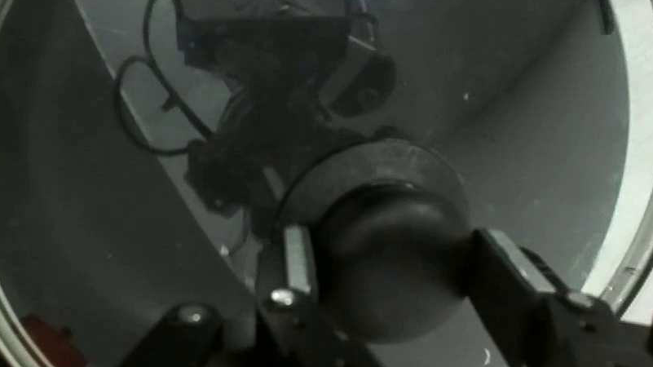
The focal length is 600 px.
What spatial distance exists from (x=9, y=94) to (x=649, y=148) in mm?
230

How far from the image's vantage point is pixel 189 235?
21.3 centimetres

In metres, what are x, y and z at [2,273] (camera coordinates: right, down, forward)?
(-0.107, 0.030, 0.189)

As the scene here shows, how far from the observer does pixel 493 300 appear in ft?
0.512

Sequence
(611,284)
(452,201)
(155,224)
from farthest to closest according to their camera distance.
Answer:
1. (611,284)
2. (155,224)
3. (452,201)

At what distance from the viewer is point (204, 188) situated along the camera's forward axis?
0.684 ft

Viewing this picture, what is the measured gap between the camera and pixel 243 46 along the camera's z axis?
19.9 centimetres

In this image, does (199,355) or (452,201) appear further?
(452,201)

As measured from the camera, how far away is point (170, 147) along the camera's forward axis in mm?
204

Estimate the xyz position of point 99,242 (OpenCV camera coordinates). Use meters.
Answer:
(-0.080, 0.021, 0.205)

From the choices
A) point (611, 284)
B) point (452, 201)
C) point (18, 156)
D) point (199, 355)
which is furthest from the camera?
point (611, 284)

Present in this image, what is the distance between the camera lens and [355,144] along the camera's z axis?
0.573ft

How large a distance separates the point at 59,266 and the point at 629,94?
21.5 centimetres

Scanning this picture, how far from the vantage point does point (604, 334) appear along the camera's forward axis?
0.388 feet

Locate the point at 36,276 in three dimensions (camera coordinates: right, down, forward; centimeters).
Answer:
(-9.9, 3.1, 19.6)

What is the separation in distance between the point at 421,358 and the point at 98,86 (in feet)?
0.495

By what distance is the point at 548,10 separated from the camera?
218 mm

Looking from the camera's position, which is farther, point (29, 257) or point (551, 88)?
point (551, 88)

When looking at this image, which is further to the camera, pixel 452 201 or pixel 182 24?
pixel 182 24

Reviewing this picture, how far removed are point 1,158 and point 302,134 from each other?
0.099 meters

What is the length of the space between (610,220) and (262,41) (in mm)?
148

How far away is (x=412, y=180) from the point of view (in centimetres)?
17.0
